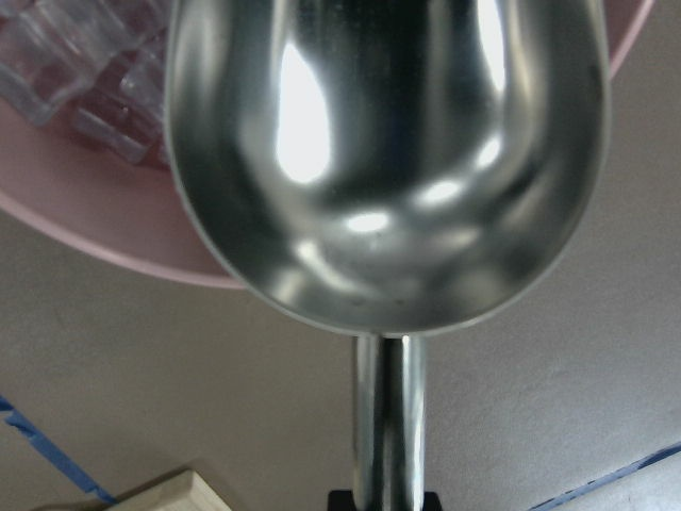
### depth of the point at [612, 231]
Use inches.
About 10.6 inches from the camera.

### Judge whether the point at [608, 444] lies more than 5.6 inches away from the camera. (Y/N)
Y.

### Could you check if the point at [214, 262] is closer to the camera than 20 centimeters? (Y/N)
Y.

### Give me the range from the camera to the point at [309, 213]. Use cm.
Roughly 12.4 centimeters.

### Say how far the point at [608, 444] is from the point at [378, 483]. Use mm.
Around 310 millimeters.

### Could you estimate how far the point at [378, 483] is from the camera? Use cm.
Looks like 11.3 centimeters.

